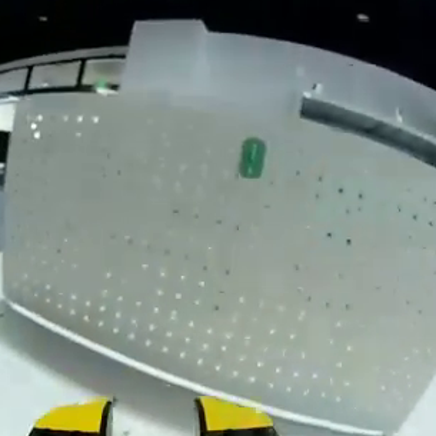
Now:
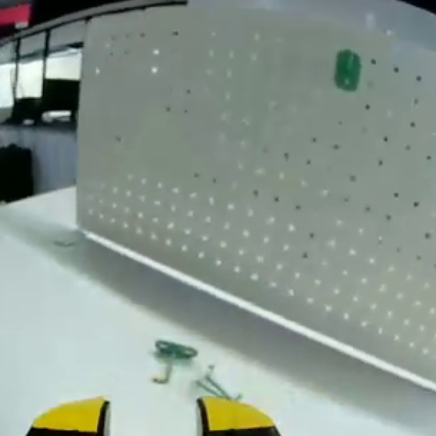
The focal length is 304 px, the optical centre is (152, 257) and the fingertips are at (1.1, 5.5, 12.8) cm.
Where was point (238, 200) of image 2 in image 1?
[147, 280]
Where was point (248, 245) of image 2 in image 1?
[158, 320]
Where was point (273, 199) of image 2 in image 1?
[180, 278]
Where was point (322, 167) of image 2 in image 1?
[227, 247]
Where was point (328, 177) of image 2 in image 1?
[232, 256]
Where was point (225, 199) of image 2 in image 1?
[136, 279]
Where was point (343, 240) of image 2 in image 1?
[248, 312]
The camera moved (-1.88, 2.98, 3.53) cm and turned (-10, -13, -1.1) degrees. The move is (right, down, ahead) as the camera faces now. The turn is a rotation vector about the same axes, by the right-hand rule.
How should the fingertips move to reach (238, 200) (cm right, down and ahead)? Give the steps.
Same point in image 1: (147, 280)
Lens distortion: too large to triangulate
Estimated depth ~ 34.3 cm
Right of the camera ~ 10.0 cm
Down from the camera ~ -6.7 cm
From the fingertips = (right, down, depth) - fingertips = (10.0, -6.7, 34.3) - (1.1, 5.5, 12.8) = (8.9, -12.2, 21.5) cm
Is that point where the fingertips would close? no
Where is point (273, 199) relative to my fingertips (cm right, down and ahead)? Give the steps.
Same point in image 1: (180, 278)
Lens distortion: too large to triangulate
Estimated depth ~ 31.7 cm
Right of the camera ~ 13.6 cm
Down from the camera ~ -6.5 cm
From the fingertips = (right, down, depth) - fingertips = (13.6, -6.5, 31.7) - (1.1, 5.5, 12.8) = (12.5, -12.0, 18.9) cm
Is that point where the fingertips would close? no
